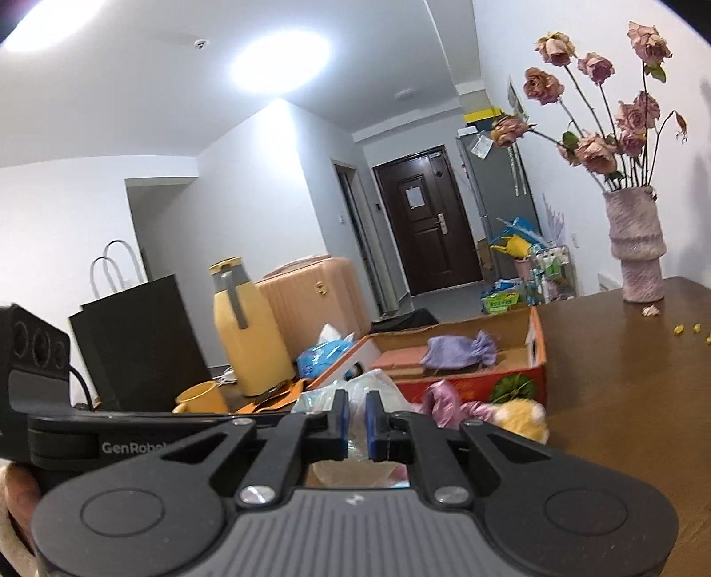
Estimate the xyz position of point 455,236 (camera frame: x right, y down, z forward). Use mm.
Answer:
(1434, -1230, 4548)

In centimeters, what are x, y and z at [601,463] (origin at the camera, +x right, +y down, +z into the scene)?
(23.0, 13.4, 22.7)

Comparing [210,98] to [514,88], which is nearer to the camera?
[514,88]

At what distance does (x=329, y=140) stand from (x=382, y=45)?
1.545 m

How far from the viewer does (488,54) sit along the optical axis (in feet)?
6.088

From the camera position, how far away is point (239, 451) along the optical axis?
78mm

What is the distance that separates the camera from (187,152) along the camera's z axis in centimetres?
304.2

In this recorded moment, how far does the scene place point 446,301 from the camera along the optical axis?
163.30 inches

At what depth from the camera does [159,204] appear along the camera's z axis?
3.552 m

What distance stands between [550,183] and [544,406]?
208.4 cm

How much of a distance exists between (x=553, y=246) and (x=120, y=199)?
12.120ft

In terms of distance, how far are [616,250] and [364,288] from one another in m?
3.191

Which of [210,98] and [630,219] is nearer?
[630,219]

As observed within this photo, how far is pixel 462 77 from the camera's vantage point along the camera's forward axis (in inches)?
106.66

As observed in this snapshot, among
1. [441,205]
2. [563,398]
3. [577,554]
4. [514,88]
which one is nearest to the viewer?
[577,554]

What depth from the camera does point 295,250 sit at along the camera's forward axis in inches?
120.92

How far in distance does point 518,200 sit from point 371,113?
2.330 metres

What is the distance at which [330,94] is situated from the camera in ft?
9.526

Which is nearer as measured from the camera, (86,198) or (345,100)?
(86,198)

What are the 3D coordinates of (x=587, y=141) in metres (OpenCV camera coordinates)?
(0.365, -0.285, 0.371)

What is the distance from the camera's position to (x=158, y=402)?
0.568m

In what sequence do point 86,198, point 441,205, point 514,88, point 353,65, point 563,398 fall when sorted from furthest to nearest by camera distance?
point 441,205
point 353,65
point 86,198
point 514,88
point 563,398

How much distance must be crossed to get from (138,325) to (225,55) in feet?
7.560
